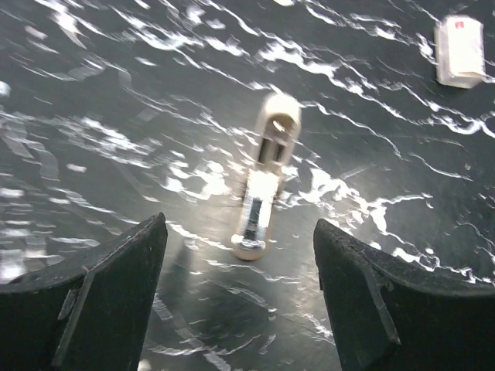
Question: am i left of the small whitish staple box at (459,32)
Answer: Yes.

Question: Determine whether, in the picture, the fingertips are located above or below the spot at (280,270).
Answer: Above.

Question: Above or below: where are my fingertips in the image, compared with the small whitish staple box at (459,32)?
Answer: Below.

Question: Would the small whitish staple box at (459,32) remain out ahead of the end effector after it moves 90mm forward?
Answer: Yes.

